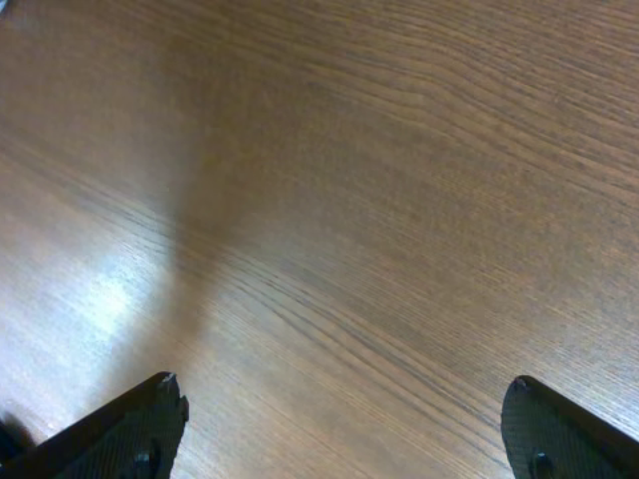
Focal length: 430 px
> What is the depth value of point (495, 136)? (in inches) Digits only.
9.2
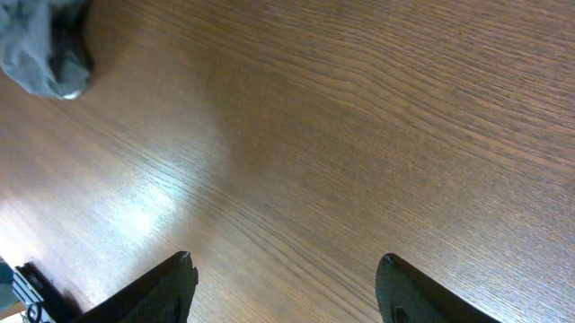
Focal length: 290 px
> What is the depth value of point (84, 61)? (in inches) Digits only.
14.7
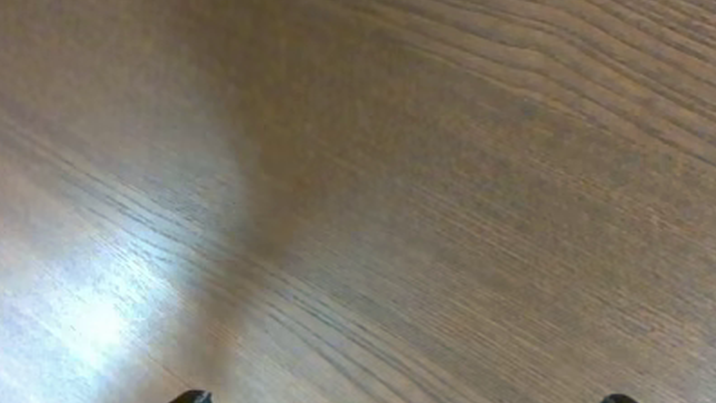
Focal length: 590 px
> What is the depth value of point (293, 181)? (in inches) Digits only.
11.7
